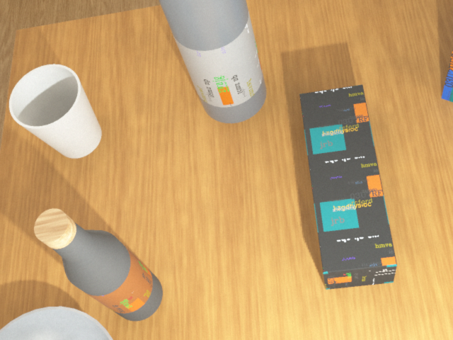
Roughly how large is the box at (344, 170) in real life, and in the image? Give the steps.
Actual size ≈ 22.4 cm
Opposite edges: (332, 89), (362, 285)
Apparent size = sqrt((362 - 332)^2 + (285 - 89)^2) = 198 px
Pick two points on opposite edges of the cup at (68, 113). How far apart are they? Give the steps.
Actual size ≈ 12.2 cm
Opposite edges: (20, 79), (100, 135)
Apparent size = sqrt((100 - 20)^2 + (135 - 79)^2) = 98 px
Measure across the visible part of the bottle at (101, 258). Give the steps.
Actual size ≈ 5.8 cm
Opposite edges: (75, 285), (119, 241)
Apparent size = sqrt((119 - 75)^2 + (285 - 241)^2) = 62 px
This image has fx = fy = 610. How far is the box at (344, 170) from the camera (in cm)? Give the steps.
Depth = focal length * actual size / apparent size = 610 * 22.4 / 198 = 69.0 cm
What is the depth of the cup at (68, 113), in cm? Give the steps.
Depth = focal length * actual size / apparent size = 610 * 12.2 / 98 = 75.9 cm
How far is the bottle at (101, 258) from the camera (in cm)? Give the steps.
Depth = focal length * actual size / apparent size = 610 * 5.8 / 62 = 57.1 cm
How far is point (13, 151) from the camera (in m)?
0.834
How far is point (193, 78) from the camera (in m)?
0.726
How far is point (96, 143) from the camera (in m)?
0.807
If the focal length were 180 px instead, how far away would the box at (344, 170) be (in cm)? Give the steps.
Depth = focal length * actual size / apparent size = 180 * 22.4 / 198 = 20.4 cm
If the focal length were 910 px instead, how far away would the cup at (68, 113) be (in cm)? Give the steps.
Depth = focal length * actual size / apparent size = 910 * 12.2 / 98 = 113.3 cm
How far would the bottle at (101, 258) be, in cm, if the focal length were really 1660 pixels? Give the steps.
Depth = focal length * actual size / apparent size = 1660 * 5.8 / 62 = 155.3 cm
